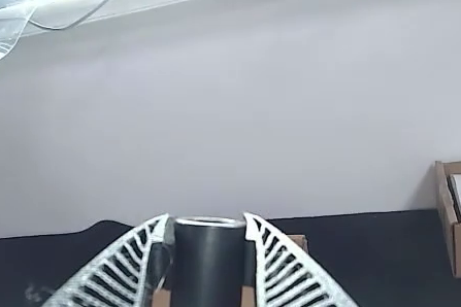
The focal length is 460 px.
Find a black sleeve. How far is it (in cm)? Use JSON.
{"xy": [206, 291], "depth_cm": 12.2}
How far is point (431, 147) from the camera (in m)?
0.459
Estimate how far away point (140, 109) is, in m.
0.527
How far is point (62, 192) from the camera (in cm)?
60.6
